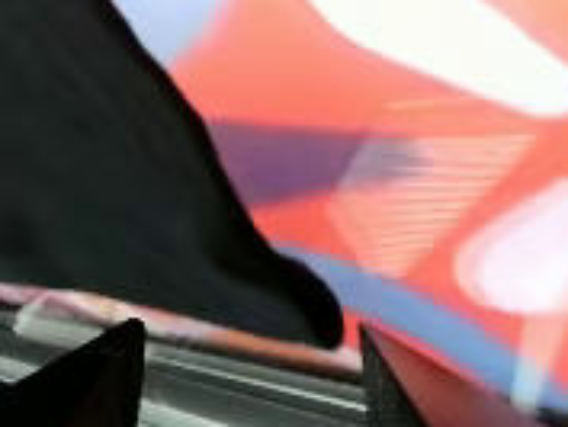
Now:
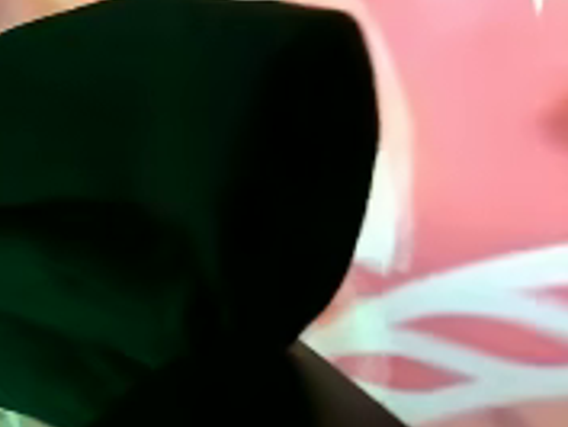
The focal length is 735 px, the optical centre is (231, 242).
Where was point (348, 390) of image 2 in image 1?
on the gripper
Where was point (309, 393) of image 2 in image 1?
on the gripper
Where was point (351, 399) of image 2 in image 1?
on the gripper
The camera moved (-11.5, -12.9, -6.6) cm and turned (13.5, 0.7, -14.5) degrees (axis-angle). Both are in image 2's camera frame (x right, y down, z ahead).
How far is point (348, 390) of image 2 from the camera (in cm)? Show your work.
Match in image 1: it moves with the camera, so can't triangulate
Depth by eye ≈ 15.1 cm
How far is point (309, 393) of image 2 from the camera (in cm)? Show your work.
Match in image 1: it moves with the camera, so can't triangulate
Depth by eye ≈ 14.9 cm
